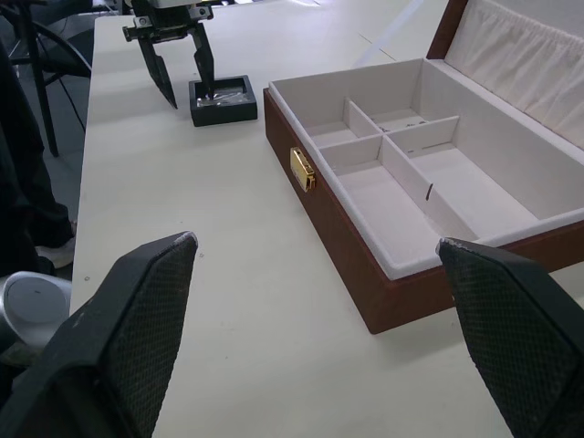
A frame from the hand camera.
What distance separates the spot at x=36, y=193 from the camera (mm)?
903
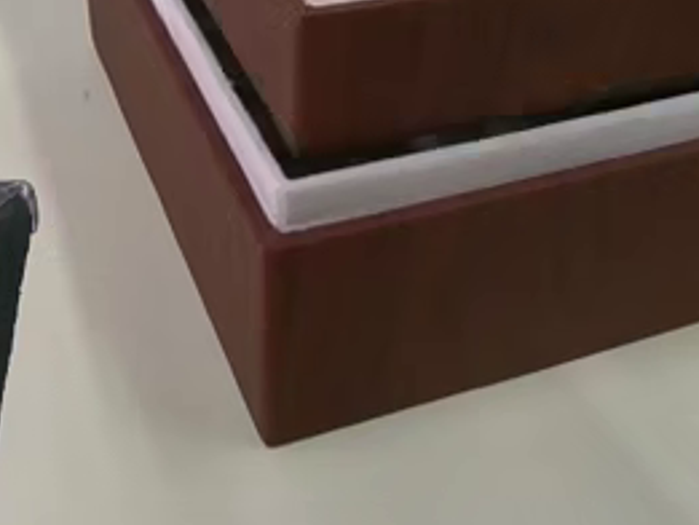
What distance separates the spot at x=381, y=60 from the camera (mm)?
168
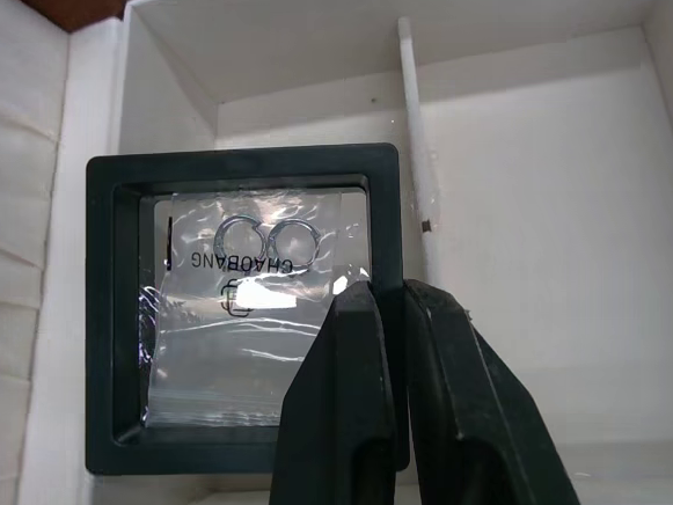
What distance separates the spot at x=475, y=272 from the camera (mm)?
140
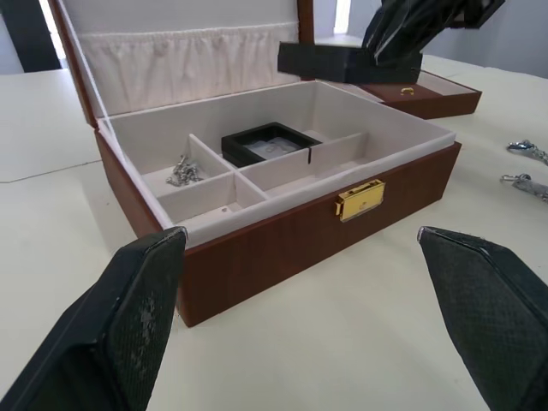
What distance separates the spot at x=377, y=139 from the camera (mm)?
302
